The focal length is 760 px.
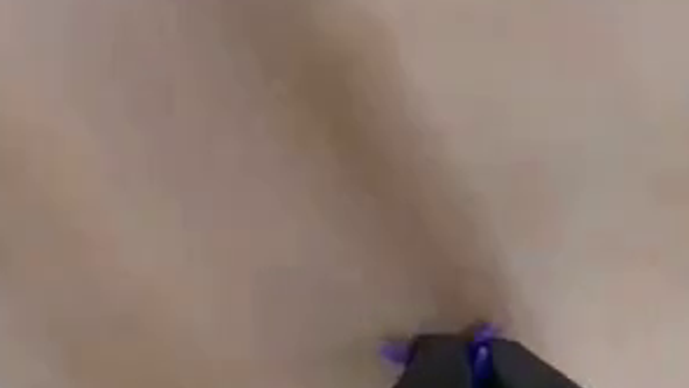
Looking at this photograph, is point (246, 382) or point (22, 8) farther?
point (246, 382)

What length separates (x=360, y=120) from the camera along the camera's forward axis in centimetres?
9.4

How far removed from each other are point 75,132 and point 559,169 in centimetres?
6.1

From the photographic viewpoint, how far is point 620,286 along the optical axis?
0.100m

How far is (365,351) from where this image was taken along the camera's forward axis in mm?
109

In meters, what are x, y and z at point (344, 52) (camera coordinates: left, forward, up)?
(0.000, 0.091, 0.017)

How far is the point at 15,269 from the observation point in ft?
0.357

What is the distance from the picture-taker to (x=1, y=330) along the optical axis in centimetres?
11.3

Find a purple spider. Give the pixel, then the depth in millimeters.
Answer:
(479, 358), 96 millimeters

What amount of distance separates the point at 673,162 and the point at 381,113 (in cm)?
3.7

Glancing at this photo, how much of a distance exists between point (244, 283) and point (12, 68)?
39 millimetres

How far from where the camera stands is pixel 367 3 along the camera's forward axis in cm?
8.8

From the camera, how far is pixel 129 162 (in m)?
0.100

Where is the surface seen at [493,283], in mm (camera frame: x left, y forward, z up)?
(-21, 102, -12)

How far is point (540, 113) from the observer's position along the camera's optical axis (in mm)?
91

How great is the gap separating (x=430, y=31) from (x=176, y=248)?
45mm
